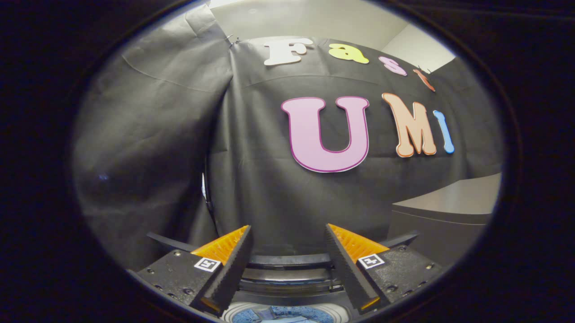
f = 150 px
- What's the depth of pixel (229, 226) in this frame, in millimeters? Roughly is fine.
- 378 millimeters
- What distance is pixel (313, 92) from the camera at, in millimeters? Roughly is fine.
- 425 millimeters
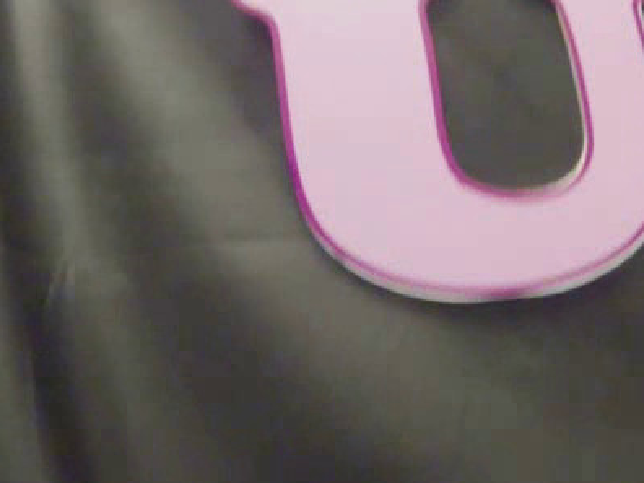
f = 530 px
- What's the depth of pixel (329, 165) in this frame, in millimeters? Roughly is fine.
- 315 millimeters
- What distance is pixel (402, 187) from the camera at, in millimeters? Roughly is fine.
- 316 millimeters
